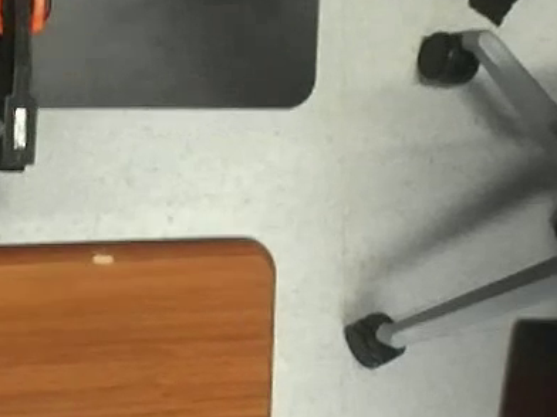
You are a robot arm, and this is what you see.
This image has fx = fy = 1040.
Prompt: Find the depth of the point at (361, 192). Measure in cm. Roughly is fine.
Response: 140 cm

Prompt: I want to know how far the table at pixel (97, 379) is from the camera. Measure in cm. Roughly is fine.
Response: 52 cm

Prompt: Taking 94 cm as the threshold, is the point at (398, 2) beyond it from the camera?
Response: yep

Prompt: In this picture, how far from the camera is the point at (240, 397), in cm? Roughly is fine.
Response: 55 cm

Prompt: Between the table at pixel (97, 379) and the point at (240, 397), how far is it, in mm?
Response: 80 mm

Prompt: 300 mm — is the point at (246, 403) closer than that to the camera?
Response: nope

